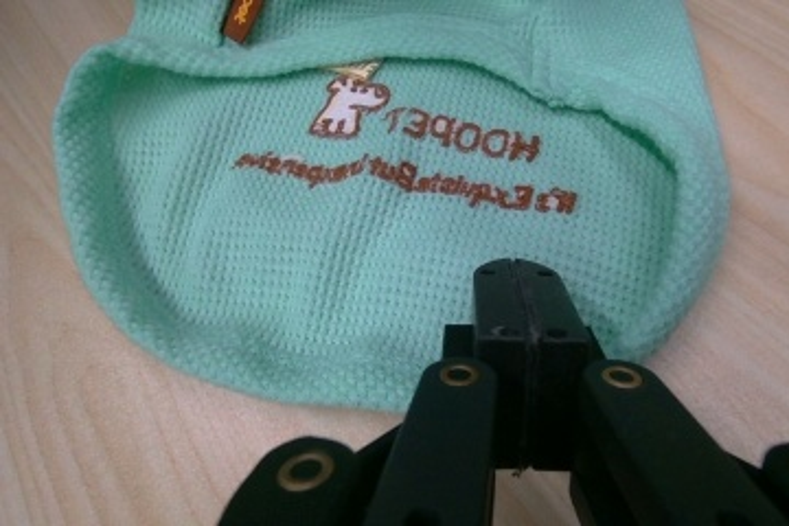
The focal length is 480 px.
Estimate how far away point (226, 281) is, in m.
0.123
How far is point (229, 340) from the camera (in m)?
0.119
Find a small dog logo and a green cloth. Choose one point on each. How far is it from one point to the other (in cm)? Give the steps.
Small dog logo: pixel (360, 97), depth ≈ 14.0 cm
Green cloth: pixel (281, 244), depth ≈ 12.3 cm
Difference across the image ≈ 4.7 cm
Depth difference = 14.0 - 12.3 = 1.7 cm
Distance = sqrt(difference across the image^2 + depth difference^2) = sqrt(4.7^2 + 1.7^2) = 5.0 cm
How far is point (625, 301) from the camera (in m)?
0.098
